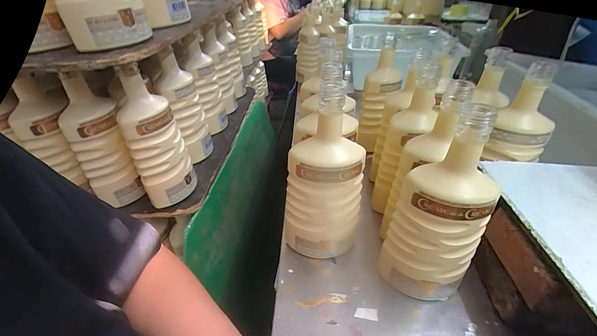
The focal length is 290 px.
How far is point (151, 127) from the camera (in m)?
0.436
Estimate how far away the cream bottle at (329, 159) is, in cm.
39.9
